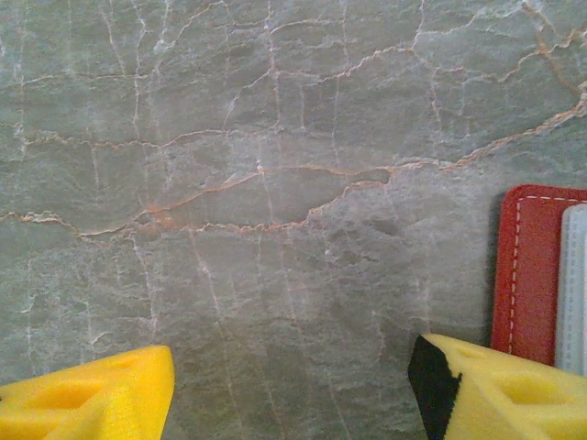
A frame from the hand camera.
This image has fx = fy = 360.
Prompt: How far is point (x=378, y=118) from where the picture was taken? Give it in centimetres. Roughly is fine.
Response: 10

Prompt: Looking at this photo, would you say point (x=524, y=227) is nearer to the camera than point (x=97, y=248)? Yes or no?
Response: Yes.

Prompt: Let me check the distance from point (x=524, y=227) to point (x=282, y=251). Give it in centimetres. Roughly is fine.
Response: 6

